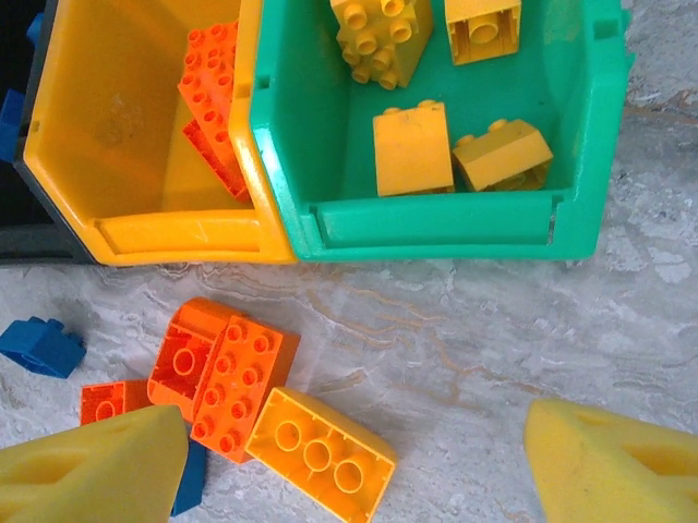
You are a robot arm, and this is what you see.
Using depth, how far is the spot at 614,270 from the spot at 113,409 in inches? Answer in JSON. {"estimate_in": 9.9}
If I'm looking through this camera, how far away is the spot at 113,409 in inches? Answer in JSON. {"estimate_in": 8.8}
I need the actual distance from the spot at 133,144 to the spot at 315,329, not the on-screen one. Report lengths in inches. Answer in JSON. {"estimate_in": 5.9}
